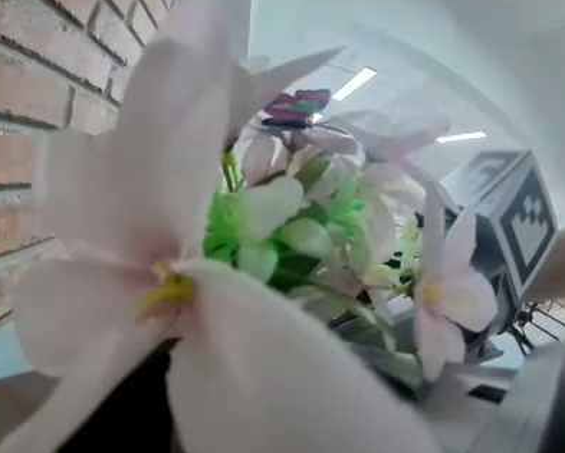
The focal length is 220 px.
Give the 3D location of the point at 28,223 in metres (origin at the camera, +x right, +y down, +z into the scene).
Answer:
(-0.221, -0.005, 0.109)

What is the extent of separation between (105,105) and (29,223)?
17.8cm

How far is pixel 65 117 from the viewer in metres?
0.134

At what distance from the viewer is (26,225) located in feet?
0.353

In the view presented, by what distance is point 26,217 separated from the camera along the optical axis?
0.107m

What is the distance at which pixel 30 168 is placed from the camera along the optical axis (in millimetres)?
105

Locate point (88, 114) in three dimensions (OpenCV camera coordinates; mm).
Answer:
(-213, -135, 168)

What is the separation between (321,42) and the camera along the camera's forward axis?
7.756 ft

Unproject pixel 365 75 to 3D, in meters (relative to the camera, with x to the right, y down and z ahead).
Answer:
(1.278, -2.118, 2.785)

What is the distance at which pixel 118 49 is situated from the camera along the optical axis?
0.606ft

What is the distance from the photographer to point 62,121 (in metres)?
0.132

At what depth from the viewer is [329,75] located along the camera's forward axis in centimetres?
295.8

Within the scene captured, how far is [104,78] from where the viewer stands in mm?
178
